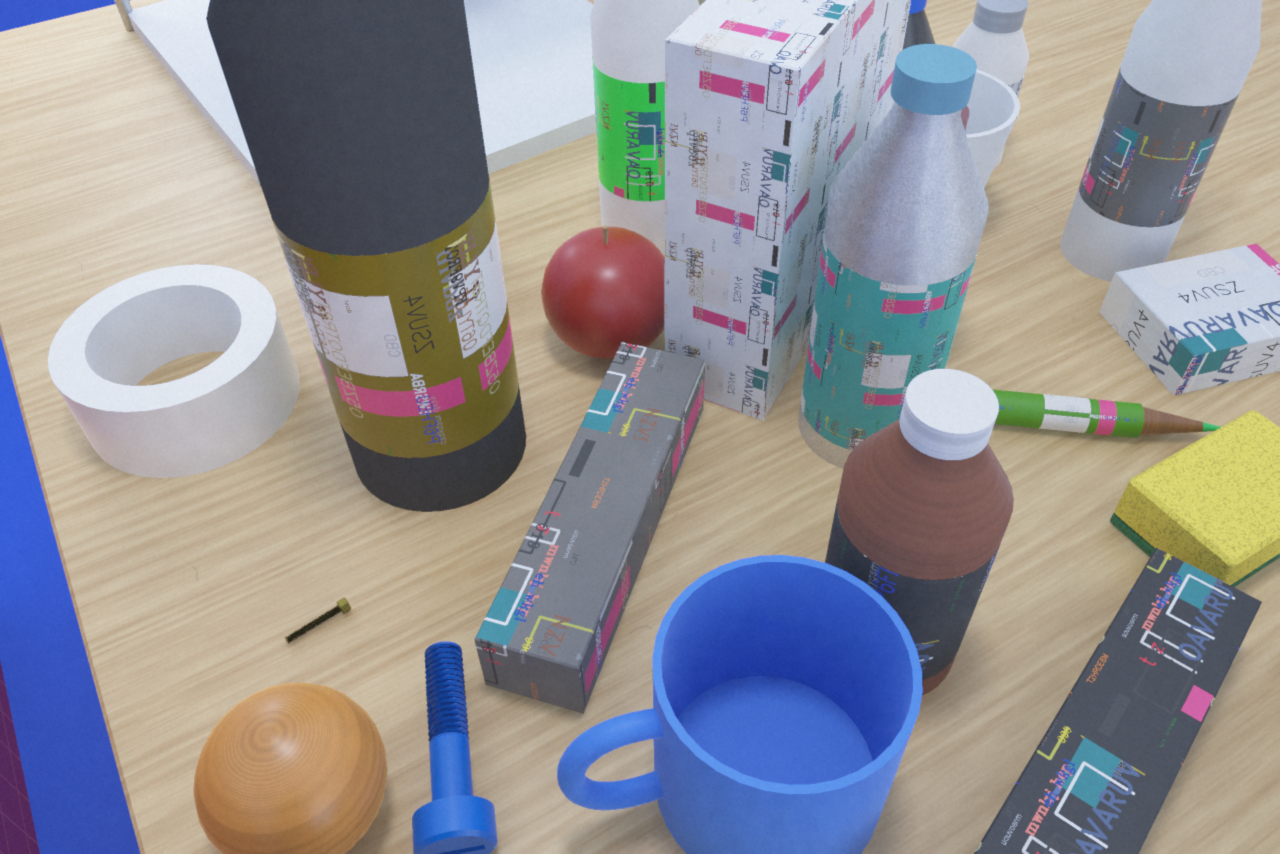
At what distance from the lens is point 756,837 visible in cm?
34.5

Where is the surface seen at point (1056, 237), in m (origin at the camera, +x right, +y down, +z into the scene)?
(0.258, -0.117, 0.643)

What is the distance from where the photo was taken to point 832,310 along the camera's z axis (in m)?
0.459

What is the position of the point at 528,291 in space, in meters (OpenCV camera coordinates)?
(-0.066, -0.080, 0.616)

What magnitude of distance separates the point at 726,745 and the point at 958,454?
15.6 centimetres

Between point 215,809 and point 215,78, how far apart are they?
0.592 meters

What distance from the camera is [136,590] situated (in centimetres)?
47.5

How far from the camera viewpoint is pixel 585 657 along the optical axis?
410mm

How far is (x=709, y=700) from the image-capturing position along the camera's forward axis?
429 mm

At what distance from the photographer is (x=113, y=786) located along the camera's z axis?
108.2 cm

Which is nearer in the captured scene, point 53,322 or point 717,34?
point 717,34

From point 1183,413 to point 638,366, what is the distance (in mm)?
285

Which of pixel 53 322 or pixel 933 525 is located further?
pixel 53 322

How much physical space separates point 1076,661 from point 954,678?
5.4 centimetres

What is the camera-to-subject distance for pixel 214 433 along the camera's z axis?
0.511 metres

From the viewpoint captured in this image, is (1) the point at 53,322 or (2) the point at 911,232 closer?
(2) the point at 911,232

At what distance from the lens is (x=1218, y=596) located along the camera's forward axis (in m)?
0.421
